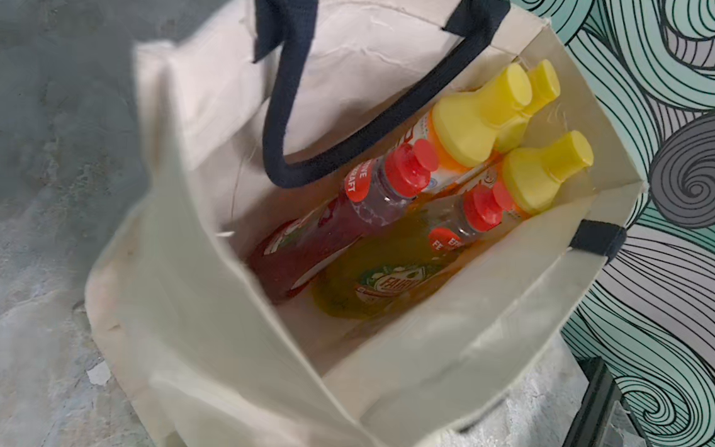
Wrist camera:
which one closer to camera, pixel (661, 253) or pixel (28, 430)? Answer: pixel (28, 430)
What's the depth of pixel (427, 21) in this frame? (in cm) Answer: 28.1
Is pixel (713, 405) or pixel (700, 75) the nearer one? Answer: pixel (700, 75)
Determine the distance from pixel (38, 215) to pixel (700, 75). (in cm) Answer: 70.1
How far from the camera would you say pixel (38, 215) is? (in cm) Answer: 31.4
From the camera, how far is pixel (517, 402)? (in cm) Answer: 53.9
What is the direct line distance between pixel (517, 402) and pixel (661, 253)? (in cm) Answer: 29.6
